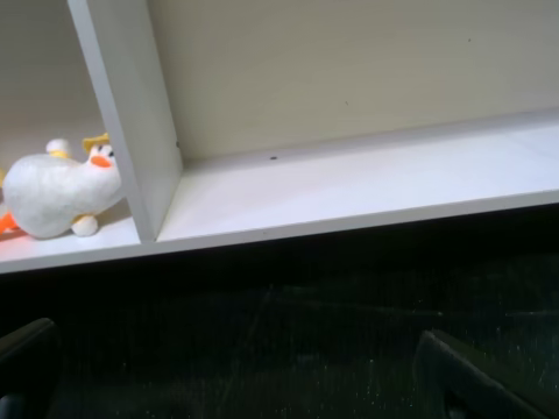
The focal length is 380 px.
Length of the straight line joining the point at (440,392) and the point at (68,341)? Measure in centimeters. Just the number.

36.3

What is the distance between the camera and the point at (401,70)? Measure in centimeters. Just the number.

47.0

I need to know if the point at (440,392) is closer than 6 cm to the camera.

no

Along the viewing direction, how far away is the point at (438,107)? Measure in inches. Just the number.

19.5

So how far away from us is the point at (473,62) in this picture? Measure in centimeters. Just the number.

47.7

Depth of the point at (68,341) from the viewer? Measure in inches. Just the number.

13.7

